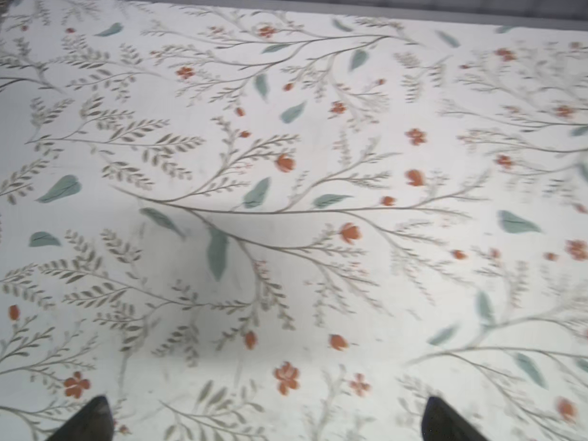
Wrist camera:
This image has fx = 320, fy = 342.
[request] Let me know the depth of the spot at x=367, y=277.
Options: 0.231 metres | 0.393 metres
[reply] 0.231 metres
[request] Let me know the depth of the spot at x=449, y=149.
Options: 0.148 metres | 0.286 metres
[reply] 0.286 metres
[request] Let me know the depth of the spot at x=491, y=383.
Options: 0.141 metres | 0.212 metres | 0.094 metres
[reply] 0.212 metres
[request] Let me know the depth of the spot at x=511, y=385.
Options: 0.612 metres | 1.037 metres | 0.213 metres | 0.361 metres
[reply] 0.213 metres
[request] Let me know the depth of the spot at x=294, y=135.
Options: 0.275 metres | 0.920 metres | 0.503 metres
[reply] 0.275 metres
